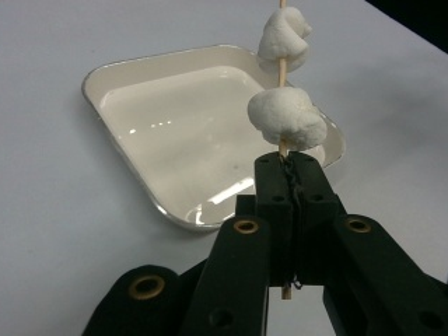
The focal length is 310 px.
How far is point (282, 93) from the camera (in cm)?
11.5
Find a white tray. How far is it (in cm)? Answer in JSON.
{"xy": [168, 100], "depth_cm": 23.6}
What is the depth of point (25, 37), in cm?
24.5
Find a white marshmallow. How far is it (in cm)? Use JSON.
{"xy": [284, 115], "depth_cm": 11.0}
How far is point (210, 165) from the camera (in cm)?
20.5
